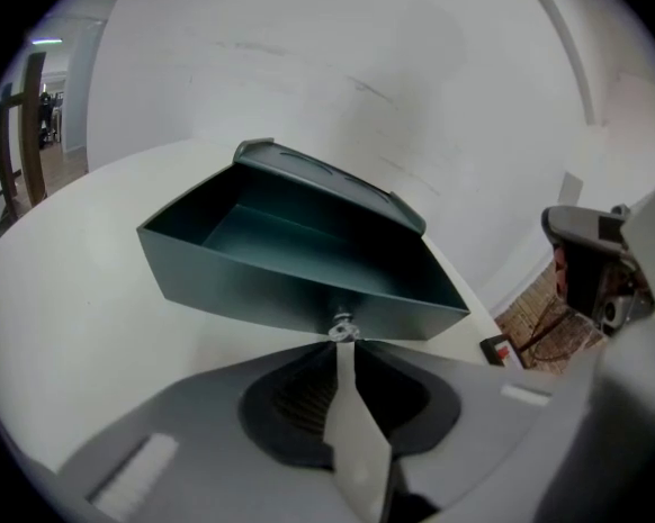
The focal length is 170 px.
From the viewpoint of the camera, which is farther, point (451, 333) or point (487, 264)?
point (487, 264)

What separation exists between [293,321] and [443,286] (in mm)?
177

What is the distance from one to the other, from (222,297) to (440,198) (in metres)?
0.703

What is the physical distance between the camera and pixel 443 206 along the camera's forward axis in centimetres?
55.8

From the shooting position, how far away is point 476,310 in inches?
10.88

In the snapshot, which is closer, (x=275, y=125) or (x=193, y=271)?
(x=193, y=271)

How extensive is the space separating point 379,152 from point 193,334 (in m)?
0.558

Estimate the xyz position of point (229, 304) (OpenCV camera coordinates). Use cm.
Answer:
(-8.0, 3.5, 12.6)

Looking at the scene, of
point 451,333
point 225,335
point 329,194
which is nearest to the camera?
point 225,335

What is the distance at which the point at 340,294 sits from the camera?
0.121 metres

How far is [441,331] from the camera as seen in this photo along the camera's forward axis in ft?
0.540

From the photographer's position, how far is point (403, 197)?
1.743 ft

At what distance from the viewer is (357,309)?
13.1 centimetres

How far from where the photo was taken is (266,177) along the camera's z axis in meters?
0.169

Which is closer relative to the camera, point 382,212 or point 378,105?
point 382,212

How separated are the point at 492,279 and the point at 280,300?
151.4 cm

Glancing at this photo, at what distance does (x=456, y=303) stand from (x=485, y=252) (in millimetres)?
972

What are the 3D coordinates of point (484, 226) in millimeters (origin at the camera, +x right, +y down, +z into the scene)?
(763, -172, 630)

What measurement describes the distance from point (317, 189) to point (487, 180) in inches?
30.14

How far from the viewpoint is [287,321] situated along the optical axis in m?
0.138

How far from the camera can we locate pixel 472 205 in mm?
555

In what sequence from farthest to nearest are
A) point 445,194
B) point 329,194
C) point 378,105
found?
point 445,194 > point 378,105 > point 329,194

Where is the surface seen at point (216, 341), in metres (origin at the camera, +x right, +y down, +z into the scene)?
(-0.076, 0.055, 0.100)
